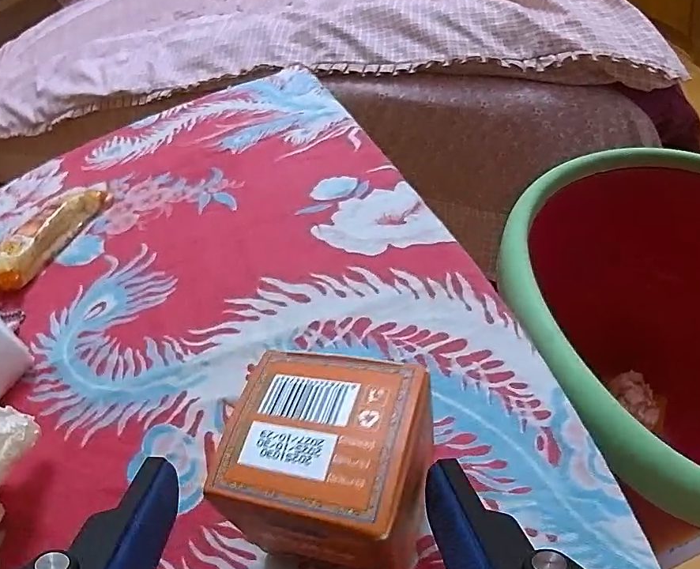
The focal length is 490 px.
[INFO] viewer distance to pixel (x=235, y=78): 28.6 in
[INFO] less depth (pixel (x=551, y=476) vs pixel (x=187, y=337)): pixel (x=551, y=476)
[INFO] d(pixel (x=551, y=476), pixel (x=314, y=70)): 26.1 in
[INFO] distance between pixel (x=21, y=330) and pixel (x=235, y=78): 24.2 in
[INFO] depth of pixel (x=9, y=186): 15.0 in
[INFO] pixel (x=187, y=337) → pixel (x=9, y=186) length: 13.2 in
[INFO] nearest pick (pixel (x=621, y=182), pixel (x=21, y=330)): pixel (x=21, y=330)
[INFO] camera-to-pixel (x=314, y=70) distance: 26.5 in
